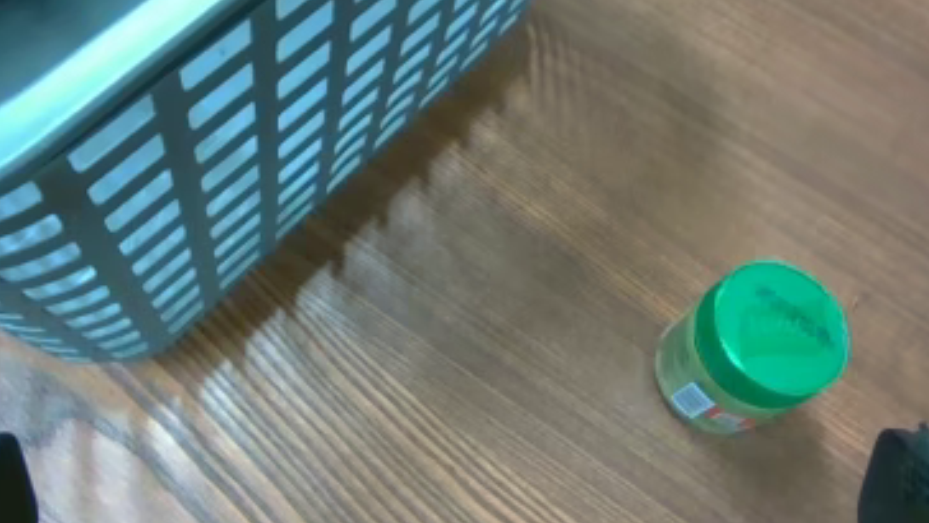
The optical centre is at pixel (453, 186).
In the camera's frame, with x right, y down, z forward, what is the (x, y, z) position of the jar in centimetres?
(13.6, 7.5, 37.4)
